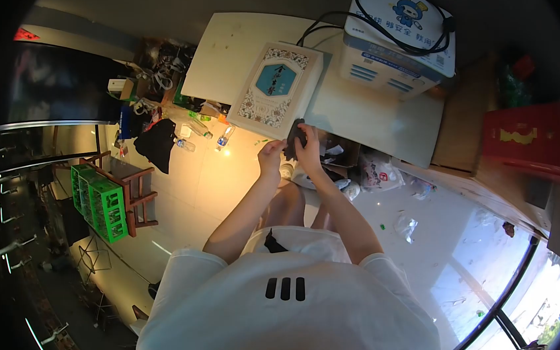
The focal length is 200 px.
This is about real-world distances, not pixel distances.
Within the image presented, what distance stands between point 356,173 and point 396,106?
76.3cm

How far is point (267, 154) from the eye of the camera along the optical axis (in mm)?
491

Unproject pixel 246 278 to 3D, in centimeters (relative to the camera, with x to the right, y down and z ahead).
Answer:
(-5.6, 16.7, 29.3)

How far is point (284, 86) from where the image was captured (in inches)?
20.76

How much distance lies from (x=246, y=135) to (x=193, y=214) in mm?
825

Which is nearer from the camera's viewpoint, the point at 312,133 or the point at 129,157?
the point at 312,133

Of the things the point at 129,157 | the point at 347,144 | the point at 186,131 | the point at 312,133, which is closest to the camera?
the point at 312,133

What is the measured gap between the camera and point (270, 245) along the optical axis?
48.7 cm

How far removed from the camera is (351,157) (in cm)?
118.0

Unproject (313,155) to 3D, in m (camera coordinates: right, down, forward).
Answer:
(0.082, -0.047, 0.499)

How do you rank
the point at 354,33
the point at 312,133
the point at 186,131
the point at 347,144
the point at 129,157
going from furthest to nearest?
1. the point at 129,157
2. the point at 186,131
3. the point at 347,144
4. the point at 312,133
5. the point at 354,33

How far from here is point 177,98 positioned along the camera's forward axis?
1.340 meters

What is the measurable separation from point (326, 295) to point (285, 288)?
63 millimetres

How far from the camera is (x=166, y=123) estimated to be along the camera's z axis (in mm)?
1614

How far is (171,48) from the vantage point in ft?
3.409

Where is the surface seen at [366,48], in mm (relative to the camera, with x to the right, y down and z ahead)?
(183, -276, 349)

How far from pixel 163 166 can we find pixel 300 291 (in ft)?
5.931

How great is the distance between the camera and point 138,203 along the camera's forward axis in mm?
1532

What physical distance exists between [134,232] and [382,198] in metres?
2.059

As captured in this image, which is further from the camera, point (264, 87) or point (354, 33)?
point (264, 87)

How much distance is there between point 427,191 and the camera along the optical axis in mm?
1245

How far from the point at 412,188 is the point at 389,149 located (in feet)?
3.014

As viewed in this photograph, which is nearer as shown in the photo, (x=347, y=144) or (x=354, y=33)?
(x=354, y=33)
